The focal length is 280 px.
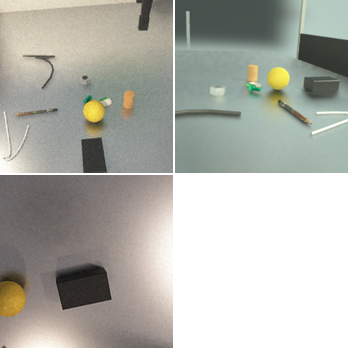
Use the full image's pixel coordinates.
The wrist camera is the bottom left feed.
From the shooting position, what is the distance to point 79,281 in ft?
1.454

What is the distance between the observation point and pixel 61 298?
1.465 ft

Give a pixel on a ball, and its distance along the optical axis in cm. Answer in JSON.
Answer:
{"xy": [8, 298], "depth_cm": 40.9}

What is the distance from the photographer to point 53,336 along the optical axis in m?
0.493

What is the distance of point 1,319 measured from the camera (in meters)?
0.474

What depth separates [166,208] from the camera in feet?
1.511

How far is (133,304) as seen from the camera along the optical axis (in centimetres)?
49.4

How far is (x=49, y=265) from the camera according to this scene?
0.460 metres

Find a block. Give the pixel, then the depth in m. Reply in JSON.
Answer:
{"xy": [83, 288], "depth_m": 0.447}
